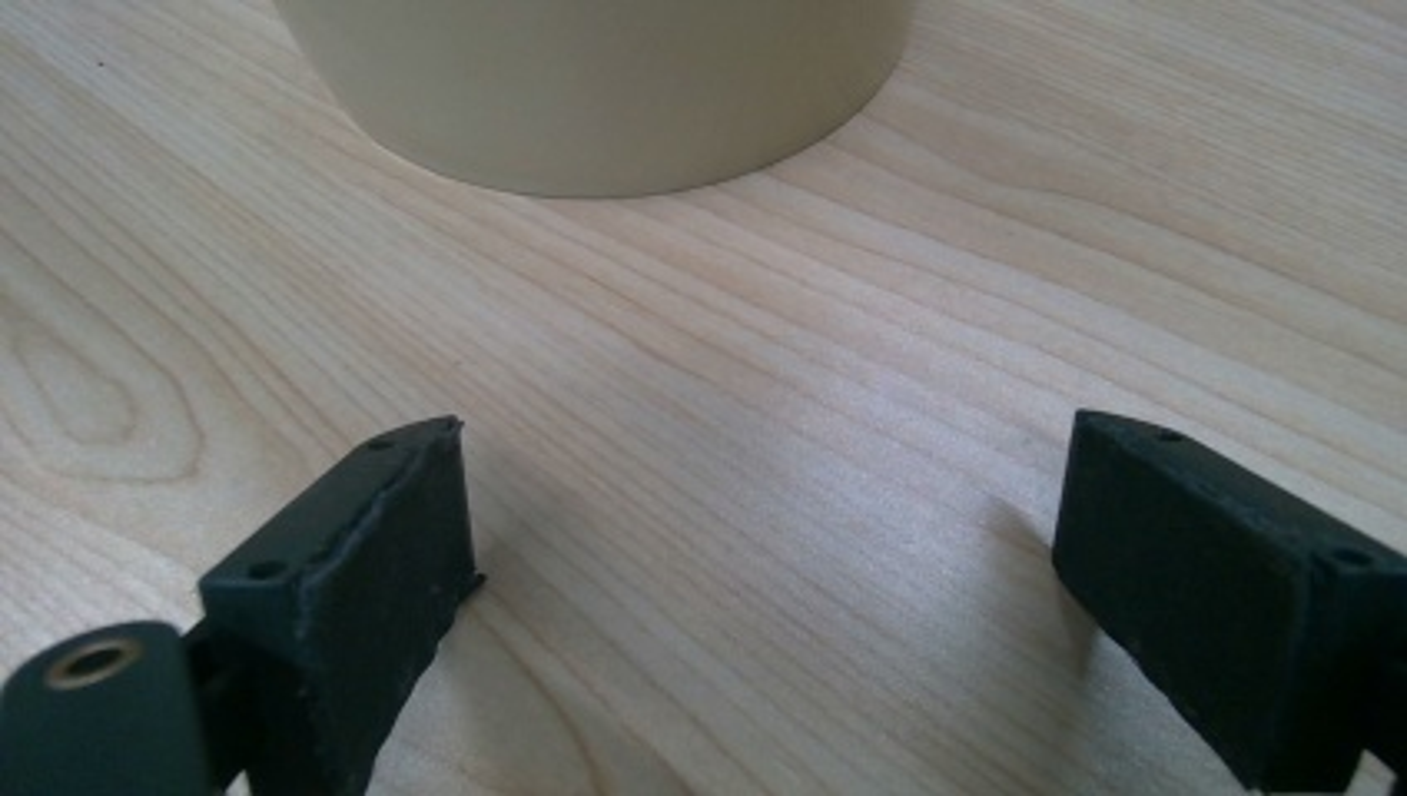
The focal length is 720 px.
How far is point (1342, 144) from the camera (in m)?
0.140
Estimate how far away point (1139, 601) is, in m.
0.076
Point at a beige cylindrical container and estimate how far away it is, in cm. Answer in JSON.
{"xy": [559, 97], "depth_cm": 11.4}
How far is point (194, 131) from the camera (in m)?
0.143
